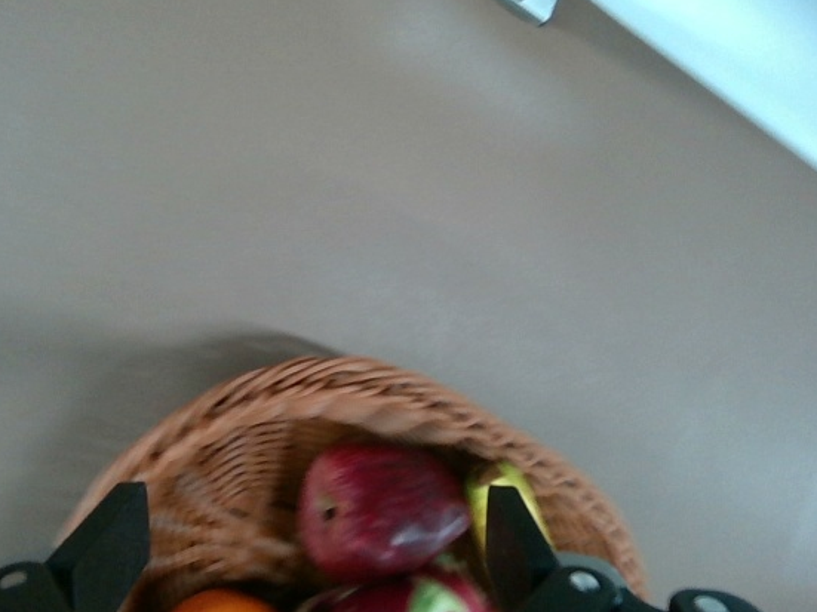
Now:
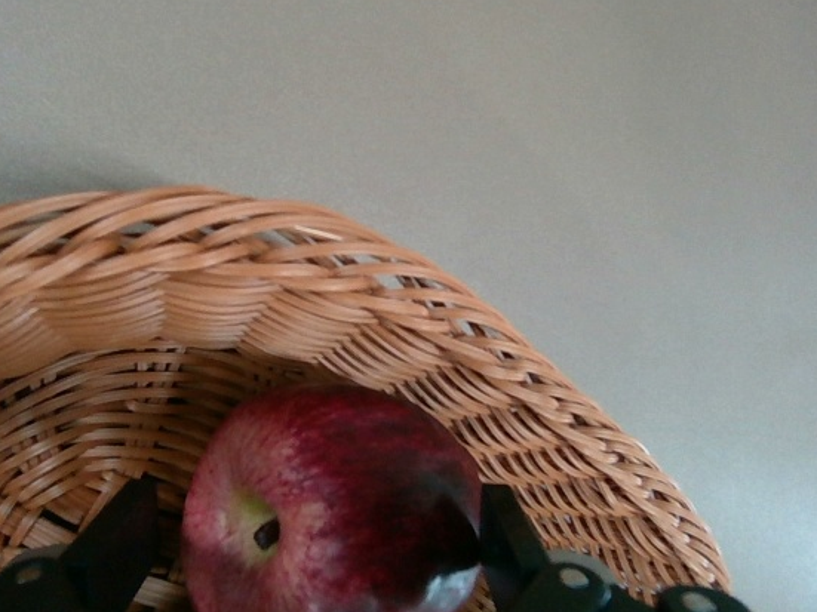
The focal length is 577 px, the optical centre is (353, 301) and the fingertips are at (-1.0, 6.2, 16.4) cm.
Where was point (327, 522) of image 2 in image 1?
[354, 508]
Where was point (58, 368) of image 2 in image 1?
[232, 435]
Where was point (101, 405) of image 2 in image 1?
[253, 452]
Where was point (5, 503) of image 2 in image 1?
[214, 505]
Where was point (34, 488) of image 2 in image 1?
[227, 496]
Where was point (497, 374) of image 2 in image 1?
[455, 425]
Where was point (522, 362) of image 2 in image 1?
[471, 417]
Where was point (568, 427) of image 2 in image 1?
[503, 448]
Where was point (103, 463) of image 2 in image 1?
[258, 481]
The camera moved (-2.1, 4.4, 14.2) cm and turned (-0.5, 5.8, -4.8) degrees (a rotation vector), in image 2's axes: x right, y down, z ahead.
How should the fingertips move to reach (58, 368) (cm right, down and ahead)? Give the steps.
Match in image 1: (232, 435)
Lens distortion: small
Corrected for the turn = (232, 435) rotated by (0.5, -5.8, 4.8) degrees = (159, 420)
Parallax in x = 159 − 58 = 101 px
Pixels from centre = 159 − 353 = -194 px
Depth = (focal length × move right − pixels from centre × move ahead) / parallax = (577 × (-2.1) − (-194) × 14.2) / 101 = (-1211.7 − (-2754.8)) / 101 = 1543.1 / 101 = 15.3 cm
Right of the camera = (x − centre x) × depth / focal length = (58 − 353) × 15.3 / 577 = -7.8 cm
Down from the camera = (y − centre y) × depth / focal length = (368 − 301) × 15.3 / 577 = 1.8 cm
From the fingertips = (right, down, depth) − fingertips = (-7.8, 1.8, 15.3) − (-1.0, 6.2, 16.4) = (-6.8, -4.4, -1.1) cm
Between the fingers? no
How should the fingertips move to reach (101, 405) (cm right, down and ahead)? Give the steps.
Match in image 1: (253, 452)
Lens distortion: small
Corrected for the turn = (253, 452) rotated by (0.5, -5.8, 4.8) degrees = (179, 439)
Parallax in x = 179 − 101 = 78 px
Pixels from centre = 179 − 353 = -174 px
Depth = (focal length × move right − pixels from centre × move ahead) / parallax = (577 × (-2.1) − (-174) × 14.2) / 78 = (-1211.7 − (-2470.8)) / 78 = 1259.1 / 78 = 16.1 cm
Right of the camera = (x − centre x) × depth / focal length = (101 − 353) × 16.1 / 577 = -7.0 cm
Down from the camera = (y − centre y) × depth / focal length = (405 − 301) × 16.1 / 577 = 2.9 cm
From the fingertips = (right, down, depth) − fingertips = (-7.0, 2.9, 16.1) − (-1.0, 6.2, 16.4) = (-6.0, -3.3, -0.3) cm
Between the fingers? no
